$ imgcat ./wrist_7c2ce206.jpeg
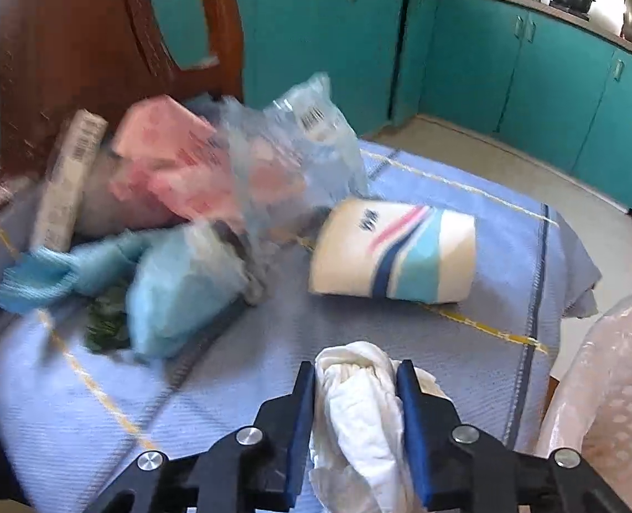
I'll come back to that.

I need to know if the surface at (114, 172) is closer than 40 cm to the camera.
yes
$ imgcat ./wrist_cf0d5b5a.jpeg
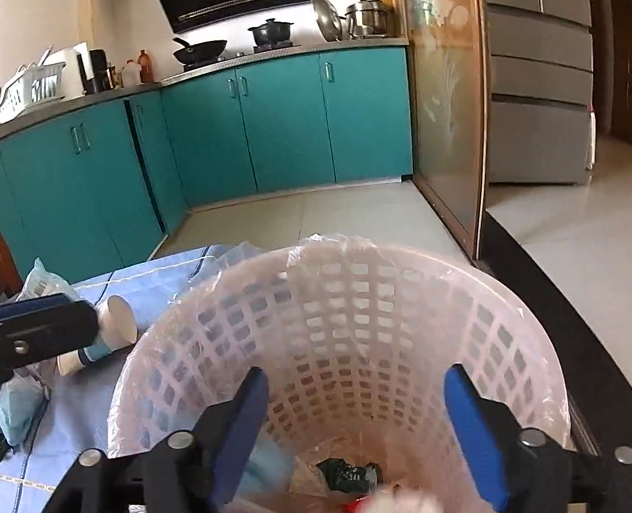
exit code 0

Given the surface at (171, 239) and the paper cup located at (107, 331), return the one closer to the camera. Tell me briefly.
The paper cup located at (107, 331), it seems.
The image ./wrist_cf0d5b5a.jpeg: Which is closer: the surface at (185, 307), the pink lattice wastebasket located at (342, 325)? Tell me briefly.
The closer one is the surface at (185, 307).
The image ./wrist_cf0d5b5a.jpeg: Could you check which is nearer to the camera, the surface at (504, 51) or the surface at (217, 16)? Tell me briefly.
the surface at (504, 51)
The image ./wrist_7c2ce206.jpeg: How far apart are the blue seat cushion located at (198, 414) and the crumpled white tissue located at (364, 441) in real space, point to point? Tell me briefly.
They're about 9.5 cm apart.
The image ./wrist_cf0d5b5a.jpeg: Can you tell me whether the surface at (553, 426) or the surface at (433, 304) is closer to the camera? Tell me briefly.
The surface at (553, 426) is nearer.
